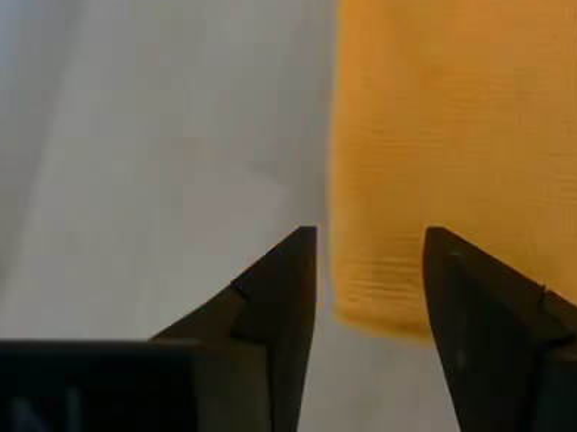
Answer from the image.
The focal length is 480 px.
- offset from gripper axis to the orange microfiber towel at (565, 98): right: 1.9 inches, then up: 1.3 inches
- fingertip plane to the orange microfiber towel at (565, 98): 0.8 inches
